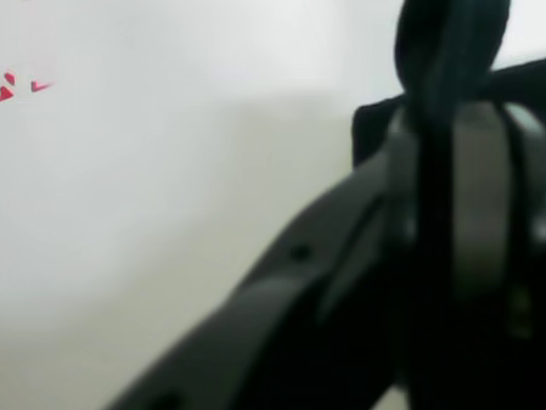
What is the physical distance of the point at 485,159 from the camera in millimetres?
90

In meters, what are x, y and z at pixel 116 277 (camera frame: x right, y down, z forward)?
(-0.040, 0.020, 0.200)

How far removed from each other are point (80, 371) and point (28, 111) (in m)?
0.08

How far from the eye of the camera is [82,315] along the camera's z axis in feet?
0.67

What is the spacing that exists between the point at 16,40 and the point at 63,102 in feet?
0.10

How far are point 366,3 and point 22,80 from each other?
11.3cm

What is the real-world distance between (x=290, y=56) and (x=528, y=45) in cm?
6.3

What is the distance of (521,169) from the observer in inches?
3.53

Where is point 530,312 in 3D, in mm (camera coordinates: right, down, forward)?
(36, 15, 88)

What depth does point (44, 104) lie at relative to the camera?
0.22 meters

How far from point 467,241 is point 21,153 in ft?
0.55

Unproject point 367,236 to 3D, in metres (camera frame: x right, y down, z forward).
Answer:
(0.013, 0.004, 0.091)

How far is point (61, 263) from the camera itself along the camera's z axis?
0.21 metres

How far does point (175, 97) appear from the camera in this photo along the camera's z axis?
0.19 metres

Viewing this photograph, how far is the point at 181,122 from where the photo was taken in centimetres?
19.2

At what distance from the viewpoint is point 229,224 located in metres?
0.18

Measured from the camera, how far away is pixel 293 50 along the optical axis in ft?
0.58
